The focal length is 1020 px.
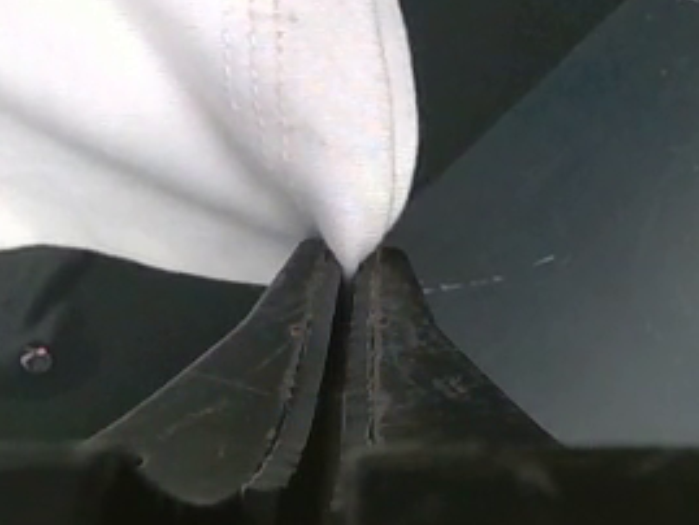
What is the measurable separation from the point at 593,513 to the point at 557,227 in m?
0.26

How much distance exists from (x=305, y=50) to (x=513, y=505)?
0.364ft

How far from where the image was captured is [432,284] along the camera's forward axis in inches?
11.16

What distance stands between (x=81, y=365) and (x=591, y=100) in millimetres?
146

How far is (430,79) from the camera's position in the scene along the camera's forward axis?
0.787ft

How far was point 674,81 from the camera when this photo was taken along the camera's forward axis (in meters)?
0.27

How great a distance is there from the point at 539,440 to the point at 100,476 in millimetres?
49

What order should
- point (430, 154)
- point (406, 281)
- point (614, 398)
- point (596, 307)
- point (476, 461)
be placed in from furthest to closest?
1. point (614, 398)
2. point (596, 307)
3. point (430, 154)
4. point (406, 281)
5. point (476, 461)

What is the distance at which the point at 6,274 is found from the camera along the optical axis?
232 millimetres

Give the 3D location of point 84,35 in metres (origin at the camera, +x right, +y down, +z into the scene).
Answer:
(-0.041, -0.035, 0.157)

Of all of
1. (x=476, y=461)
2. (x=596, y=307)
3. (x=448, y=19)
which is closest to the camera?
(x=476, y=461)

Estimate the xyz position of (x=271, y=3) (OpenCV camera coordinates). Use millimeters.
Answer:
(-11, -36, 139)

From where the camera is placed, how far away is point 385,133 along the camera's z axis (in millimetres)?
136

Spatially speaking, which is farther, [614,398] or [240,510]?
[614,398]

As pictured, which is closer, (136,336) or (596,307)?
(136,336)

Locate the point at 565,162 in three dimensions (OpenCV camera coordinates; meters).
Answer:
(0.059, -0.027, 0.274)

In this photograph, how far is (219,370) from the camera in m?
0.10

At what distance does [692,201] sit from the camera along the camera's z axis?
0.993ft

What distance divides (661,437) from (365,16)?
279 mm

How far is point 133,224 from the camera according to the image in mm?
181

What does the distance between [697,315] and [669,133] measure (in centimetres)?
8.3

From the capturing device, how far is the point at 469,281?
11.34 inches
